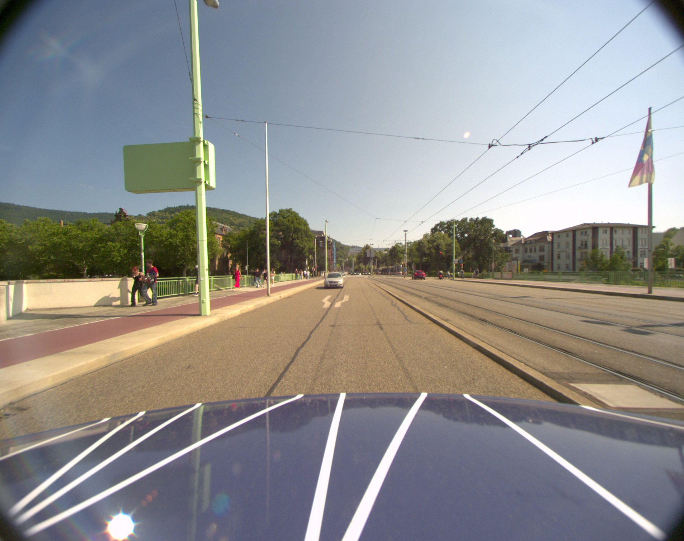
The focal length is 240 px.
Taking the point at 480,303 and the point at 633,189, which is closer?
the point at 480,303

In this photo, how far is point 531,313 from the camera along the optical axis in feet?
27.4

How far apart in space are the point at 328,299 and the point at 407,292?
594 cm

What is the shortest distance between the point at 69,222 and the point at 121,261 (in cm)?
1421

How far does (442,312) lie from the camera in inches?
340

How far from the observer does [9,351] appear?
15.3ft

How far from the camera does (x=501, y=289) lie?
1907 centimetres

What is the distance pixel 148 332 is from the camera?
613 cm

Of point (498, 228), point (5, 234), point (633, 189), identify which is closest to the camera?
point (633, 189)

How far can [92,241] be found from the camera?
46.4 m

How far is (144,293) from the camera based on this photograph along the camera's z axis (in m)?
9.41

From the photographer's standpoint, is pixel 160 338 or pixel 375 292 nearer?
pixel 160 338

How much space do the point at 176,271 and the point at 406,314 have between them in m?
75.3

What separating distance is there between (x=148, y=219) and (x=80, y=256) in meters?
13.6

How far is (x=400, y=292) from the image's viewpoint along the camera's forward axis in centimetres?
1635

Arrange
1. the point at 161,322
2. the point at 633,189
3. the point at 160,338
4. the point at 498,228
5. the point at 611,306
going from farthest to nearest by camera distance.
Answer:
the point at 498,228 → the point at 633,189 → the point at 611,306 → the point at 161,322 → the point at 160,338

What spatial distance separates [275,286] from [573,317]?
20.6 m

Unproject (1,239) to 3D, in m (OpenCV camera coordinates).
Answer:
(-65.45, -6.42, 46.06)

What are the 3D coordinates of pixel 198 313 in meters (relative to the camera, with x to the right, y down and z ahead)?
(-5.33, 1.49, 8.85)

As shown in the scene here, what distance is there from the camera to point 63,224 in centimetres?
5090

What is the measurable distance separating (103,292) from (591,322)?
55.2 ft

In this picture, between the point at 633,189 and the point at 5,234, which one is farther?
the point at 5,234

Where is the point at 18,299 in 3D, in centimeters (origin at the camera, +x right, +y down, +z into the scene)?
(-1042, 85, 769)
